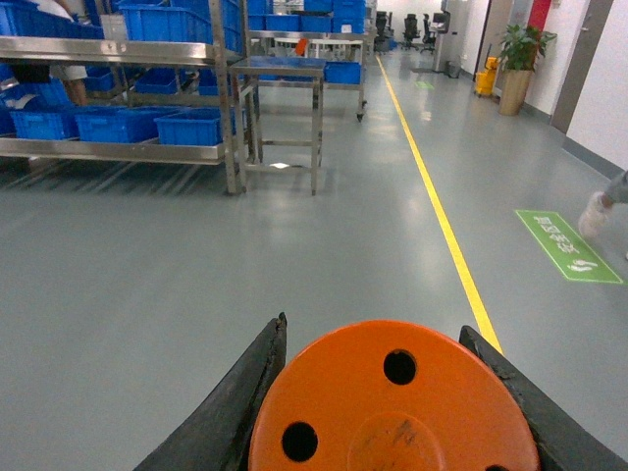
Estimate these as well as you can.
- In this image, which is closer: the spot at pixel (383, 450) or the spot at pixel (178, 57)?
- The spot at pixel (383, 450), I think.
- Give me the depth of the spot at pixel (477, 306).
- The depth is 170.0 centimetres.
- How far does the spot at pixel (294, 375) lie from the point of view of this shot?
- Depth: 6.8 centimetres.
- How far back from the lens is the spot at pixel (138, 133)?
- 245.9 centimetres, roughly.
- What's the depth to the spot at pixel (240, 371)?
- 7.4 centimetres, roughly.
